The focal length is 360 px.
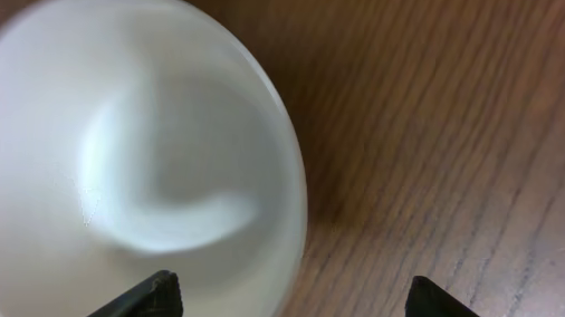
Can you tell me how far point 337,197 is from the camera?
5.30 inches

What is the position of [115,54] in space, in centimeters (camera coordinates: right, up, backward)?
(-5.9, 3.7, -13.1)

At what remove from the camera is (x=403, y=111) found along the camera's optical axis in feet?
0.420

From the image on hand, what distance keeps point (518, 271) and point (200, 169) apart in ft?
0.402

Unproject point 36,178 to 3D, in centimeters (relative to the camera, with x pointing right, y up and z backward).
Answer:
(-9.2, -0.7, -13.6)

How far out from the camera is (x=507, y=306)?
12.3 centimetres

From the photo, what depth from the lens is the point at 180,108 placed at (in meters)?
0.147

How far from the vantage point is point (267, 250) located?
0.139 metres

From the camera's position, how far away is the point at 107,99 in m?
0.144

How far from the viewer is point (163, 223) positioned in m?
0.150

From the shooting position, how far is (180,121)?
147mm

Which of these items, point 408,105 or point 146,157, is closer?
point 408,105

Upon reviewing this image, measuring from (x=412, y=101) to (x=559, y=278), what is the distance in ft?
0.257

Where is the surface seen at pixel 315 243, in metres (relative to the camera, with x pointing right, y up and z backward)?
(0.013, -0.033, -0.137)

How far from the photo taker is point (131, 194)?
0.153 m

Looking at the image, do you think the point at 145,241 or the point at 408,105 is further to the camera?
the point at 145,241

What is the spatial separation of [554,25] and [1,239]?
0.199 m

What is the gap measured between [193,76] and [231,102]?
0.018 meters

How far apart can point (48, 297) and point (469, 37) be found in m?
0.172

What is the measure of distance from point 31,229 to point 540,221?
0.594 ft

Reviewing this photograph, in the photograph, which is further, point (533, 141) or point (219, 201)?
point (219, 201)
